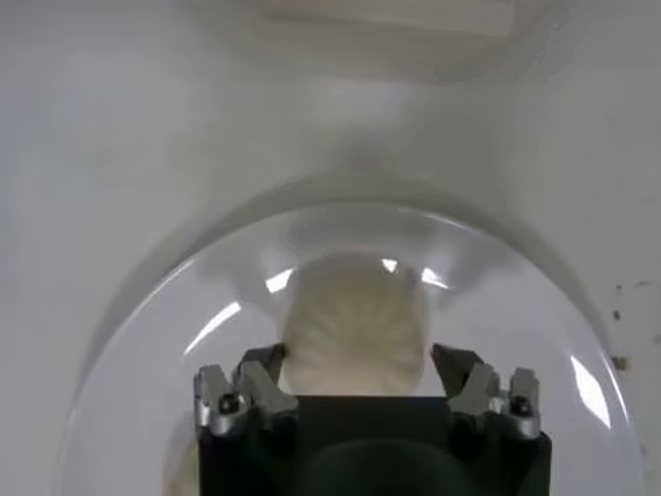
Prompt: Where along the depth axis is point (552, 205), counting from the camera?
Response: 27.9 cm

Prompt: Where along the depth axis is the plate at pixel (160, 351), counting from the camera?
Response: 24.7 cm

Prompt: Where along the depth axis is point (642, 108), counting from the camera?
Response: 28.9 cm

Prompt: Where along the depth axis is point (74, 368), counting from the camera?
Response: 25.4 cm

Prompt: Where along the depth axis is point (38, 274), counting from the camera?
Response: 25.6 cm

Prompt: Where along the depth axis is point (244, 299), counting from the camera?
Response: 25.3 cm

